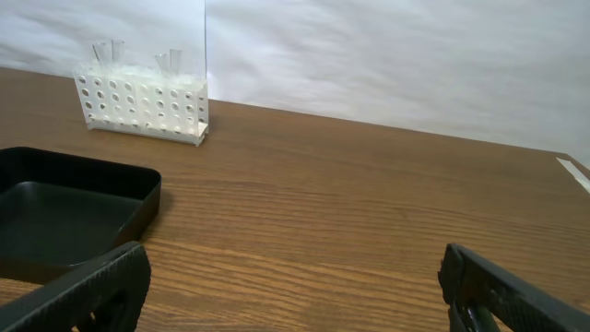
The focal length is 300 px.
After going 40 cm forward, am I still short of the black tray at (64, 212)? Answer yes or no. no
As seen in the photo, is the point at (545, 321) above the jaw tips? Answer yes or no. no
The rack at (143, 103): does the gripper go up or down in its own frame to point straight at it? down
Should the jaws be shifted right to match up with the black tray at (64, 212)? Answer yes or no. no
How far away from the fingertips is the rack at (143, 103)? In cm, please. 42.9
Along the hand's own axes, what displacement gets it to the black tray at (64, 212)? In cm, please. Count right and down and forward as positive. (-24.7, 11.8, 18.1)
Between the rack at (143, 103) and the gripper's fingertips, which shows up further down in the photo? the gripper's fingertips
